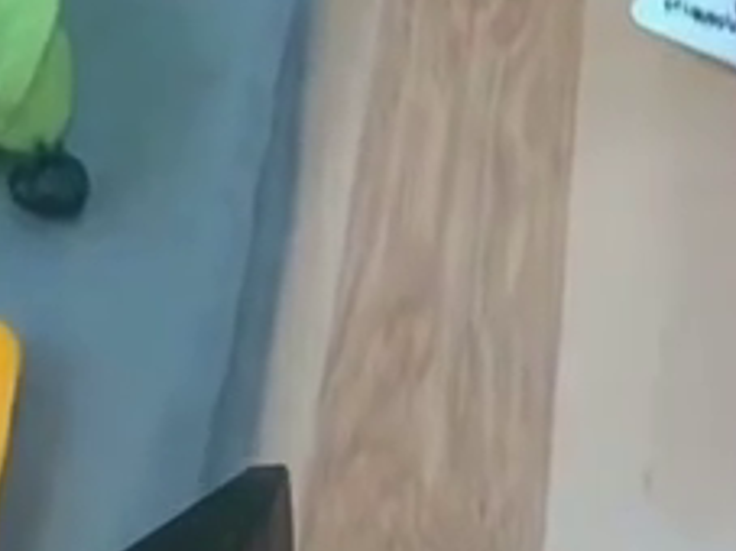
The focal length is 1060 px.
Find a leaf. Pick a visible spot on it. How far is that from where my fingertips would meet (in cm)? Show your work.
Where the fingertips would meet: at (533, 499), depth ~ 10.9 cm
Leaf: at (34, 124), depth ~ 20.5 cm
Ahead = object depth - fingertip depth = 20.5 - 10.9 = 9.6 cm
Right of the fingertips ~ -8.8 cm
Down from the fingertips ~ -5.7 cm
Straight-line distance = sqrt(ahead**2 + right**2 + down**2) = sqrt(9.6**2 + (-8.8)**2 + (-5.7)**2) = 14.2 cm
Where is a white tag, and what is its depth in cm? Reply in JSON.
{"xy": [705, 8], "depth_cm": 24.5}
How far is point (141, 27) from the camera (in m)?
0.22
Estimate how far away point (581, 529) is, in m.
0.20
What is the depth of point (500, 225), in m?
0.22
